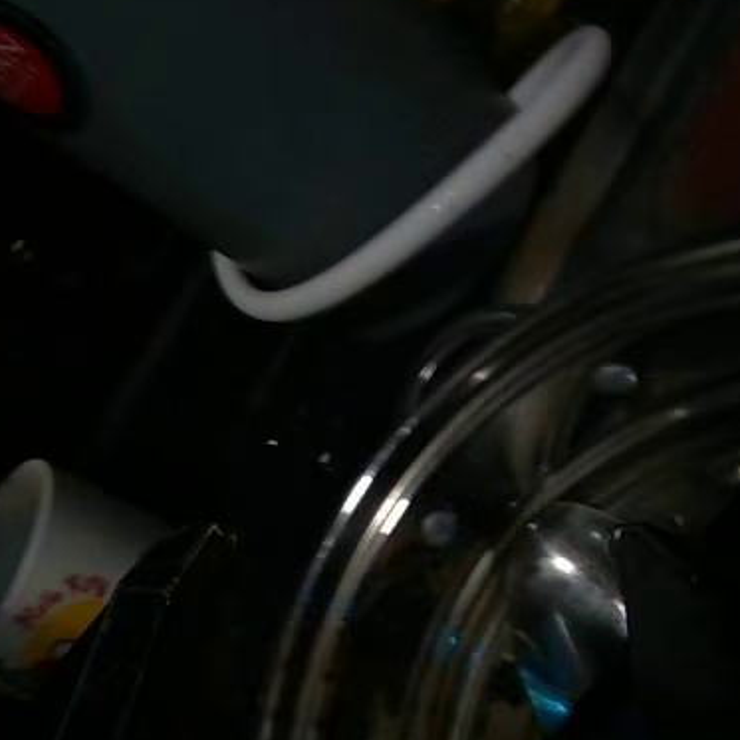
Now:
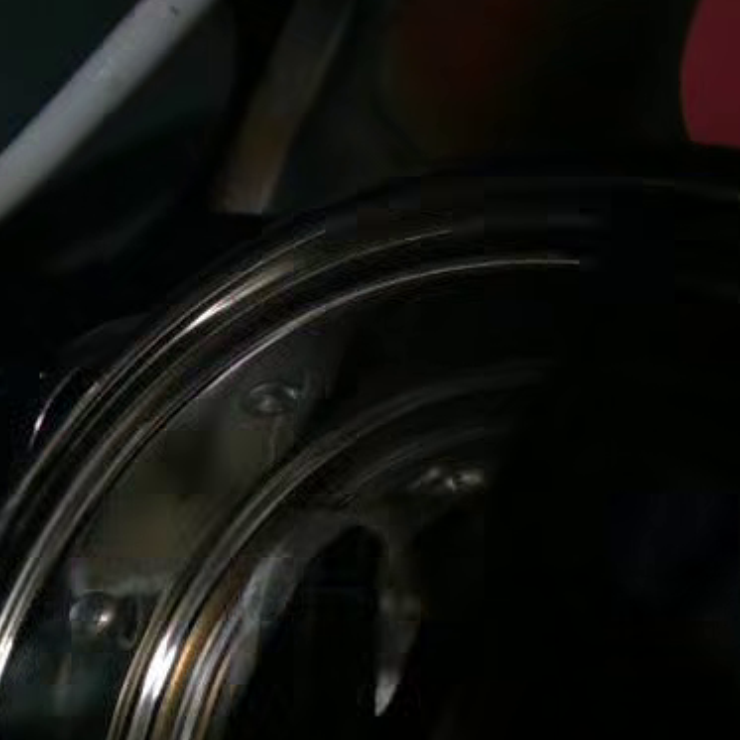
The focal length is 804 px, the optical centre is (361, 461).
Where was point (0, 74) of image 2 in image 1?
[357, 191]
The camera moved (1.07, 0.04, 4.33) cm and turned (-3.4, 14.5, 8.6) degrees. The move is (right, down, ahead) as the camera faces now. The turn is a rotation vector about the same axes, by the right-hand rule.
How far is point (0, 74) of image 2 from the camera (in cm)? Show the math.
In image 1: (357, 191)
Lens distortion: small
Corrected for the turn = (357, 191) rotated by (3.4, -14.5, -8.6) degrees = (99, 144)
Shift in x = 99 - 0 = 99 px
Pixels from centre = 99 - 361 = -262 px
Depth = (focal length * move right - pixels from centre * move ahead) / shift = (804 * 1.07 - (-262) * 4.33) / 99 = (860.28 - (-1134.46)) / 99 = 1994.74 / 99 = 20.1 cm
